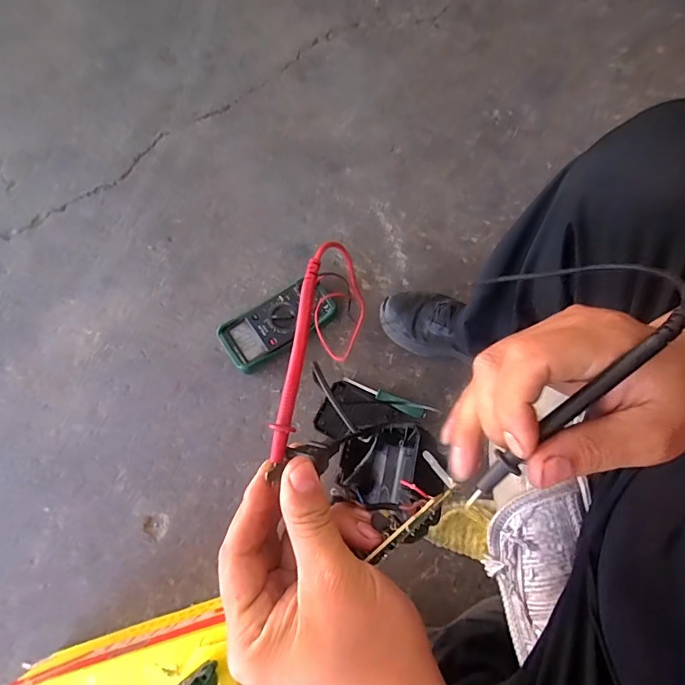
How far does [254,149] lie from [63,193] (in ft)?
1.285

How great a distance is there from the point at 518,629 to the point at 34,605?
72.4 cm

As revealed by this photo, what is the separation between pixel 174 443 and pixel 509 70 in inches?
39.78

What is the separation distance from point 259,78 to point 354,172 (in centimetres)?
30.5

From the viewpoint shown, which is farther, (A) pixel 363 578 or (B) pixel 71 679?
(B) pixel 71 679

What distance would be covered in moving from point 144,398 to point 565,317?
0.734 m

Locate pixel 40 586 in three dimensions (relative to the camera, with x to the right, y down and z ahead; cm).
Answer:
(-48.4, 39.1, 70.5)

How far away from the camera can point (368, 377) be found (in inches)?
30.43

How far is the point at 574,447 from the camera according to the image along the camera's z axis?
7.45 inches

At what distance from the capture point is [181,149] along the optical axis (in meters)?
0.910

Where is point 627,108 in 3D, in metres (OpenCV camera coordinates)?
(0.590, -0.485, 0.908)

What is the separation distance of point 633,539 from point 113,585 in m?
0.732

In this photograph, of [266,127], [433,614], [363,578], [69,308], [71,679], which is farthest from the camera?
[266,127]

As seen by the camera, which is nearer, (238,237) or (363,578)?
(363,578)

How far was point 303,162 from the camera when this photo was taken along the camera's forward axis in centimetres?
90.5

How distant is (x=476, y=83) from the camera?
3.064ft

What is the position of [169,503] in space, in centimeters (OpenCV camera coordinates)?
(-28.6, 26.6, 72.6)

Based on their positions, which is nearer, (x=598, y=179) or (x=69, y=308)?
(x=598, y=179)

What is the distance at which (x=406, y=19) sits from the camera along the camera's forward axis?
98.7 centimetres

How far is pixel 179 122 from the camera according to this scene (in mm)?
920

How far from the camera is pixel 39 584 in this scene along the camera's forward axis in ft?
2.312

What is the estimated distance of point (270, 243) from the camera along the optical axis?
2.809 ft

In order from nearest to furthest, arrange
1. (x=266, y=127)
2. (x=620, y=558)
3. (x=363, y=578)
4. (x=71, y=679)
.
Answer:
1. (x=363, y=578)
2. (x=620, y=558)
3. (x=71, y=679)
4. (x=266, y=127)
